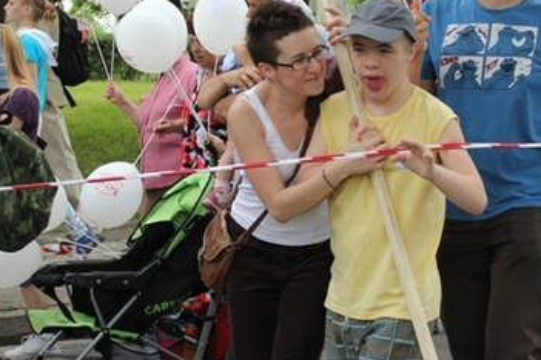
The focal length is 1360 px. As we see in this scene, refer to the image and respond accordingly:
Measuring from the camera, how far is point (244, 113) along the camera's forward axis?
4.39 meters

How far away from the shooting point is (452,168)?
13.1 ft

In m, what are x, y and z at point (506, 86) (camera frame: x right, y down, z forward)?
(0.76, -0.30, 4.35)

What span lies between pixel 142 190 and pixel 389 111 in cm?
398

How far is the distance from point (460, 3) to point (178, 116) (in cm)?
368

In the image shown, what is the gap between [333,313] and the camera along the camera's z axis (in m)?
4.13

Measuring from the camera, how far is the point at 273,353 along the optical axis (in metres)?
4.40

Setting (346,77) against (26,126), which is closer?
(346,77)

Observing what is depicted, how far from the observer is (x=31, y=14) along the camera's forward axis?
803 cm

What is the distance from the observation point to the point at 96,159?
15.5m

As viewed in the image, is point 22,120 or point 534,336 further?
point 22,120

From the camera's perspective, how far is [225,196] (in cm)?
587

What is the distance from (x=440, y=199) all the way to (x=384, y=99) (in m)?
0.35

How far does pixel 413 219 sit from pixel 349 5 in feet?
88.0

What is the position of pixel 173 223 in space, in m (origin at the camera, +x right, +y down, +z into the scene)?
(-0.43, 0.20, 6.12)

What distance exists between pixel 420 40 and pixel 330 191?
1.98 ft

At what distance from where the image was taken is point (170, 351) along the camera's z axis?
6.27 m

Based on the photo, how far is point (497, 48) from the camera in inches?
172

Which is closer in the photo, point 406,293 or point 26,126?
point 406,293

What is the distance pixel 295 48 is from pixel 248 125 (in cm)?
30

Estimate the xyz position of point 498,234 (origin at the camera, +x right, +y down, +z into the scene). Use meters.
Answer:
(0.72, 0.17, 4.32)
